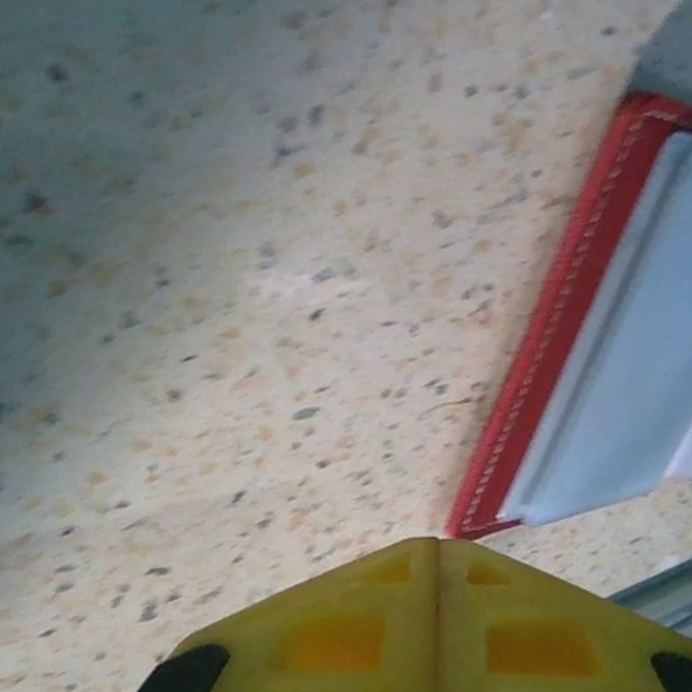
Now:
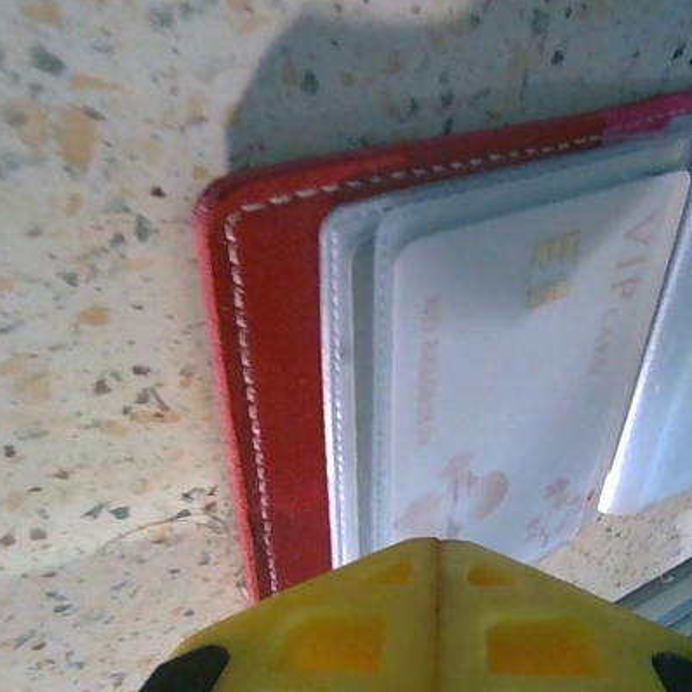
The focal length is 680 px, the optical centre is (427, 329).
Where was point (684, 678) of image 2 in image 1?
on the gripper
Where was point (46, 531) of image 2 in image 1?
[404, 392]
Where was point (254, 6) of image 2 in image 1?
[612, 72]
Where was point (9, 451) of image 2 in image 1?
[413, 328]
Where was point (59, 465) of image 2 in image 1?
[429, 344]
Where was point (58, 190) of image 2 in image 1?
[497, 165]
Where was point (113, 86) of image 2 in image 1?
[541, 109]
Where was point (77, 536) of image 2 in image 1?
[415, 401]
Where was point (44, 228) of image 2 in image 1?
[484, 186]
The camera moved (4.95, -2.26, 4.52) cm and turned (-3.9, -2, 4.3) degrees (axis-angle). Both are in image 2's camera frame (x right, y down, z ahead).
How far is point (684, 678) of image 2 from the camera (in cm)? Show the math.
Same point in image 1: it moves with the camera, so can't triangulate
Depth ≈ 6.0 cm
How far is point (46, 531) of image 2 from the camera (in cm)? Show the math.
Same point in image 1: (404, 392)
Lens distortion: small
Corrected for the turn = (404, 392) rotated by (3.9, 2, -4.3) degrees = (431, 346)
Parallax in x = 431 - 46 = 385 px
Pixels from centre = 431 - 427 = 4 px
Depth = (focal length · move right - pixels from centre · move ahead) / parallax = (680 · 4.95 - 4 · 4.52) / 385 = (3366 - 18.08) / 385 = 3347.92 / 385 = 8.7 cm
